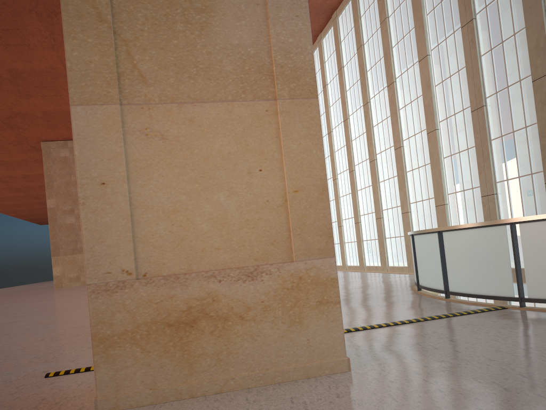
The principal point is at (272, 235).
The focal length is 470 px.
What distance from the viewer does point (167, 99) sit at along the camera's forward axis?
5720mm

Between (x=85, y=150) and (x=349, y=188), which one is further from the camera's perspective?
(x=349, y=188)

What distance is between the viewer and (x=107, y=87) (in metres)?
5.54

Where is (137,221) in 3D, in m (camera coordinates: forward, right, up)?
(5.56, -1.59, 0.17)

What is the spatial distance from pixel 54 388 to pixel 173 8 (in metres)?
5.39

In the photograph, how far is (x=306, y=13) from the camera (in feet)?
20.2

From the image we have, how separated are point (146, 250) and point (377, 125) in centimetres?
2436

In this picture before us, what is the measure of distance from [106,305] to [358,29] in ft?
91.3

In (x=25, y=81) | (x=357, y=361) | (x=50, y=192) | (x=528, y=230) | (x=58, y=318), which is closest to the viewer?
(x=357, y=361)

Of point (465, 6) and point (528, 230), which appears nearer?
point (528, 230)

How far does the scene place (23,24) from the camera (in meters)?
29.5

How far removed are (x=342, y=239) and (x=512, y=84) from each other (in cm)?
1879

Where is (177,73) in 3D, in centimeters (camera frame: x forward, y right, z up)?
(576, -116, 198)

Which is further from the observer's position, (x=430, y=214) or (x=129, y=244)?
(x=430, y=214)

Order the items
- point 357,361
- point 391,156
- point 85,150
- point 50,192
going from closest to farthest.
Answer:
point 85,150 < point 357,361 < point 391,156 < point 50,192

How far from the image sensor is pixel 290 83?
6046mm

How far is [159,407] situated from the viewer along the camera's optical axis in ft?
17.4

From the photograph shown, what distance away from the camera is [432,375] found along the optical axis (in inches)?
214

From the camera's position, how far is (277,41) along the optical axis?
6038mm

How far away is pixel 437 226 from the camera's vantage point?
74.6 feet

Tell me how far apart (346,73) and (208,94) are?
27.8 meters

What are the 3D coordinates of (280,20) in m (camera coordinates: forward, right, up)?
(6.06, 0.10, 2.77)

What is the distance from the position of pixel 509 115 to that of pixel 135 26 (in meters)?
15.9
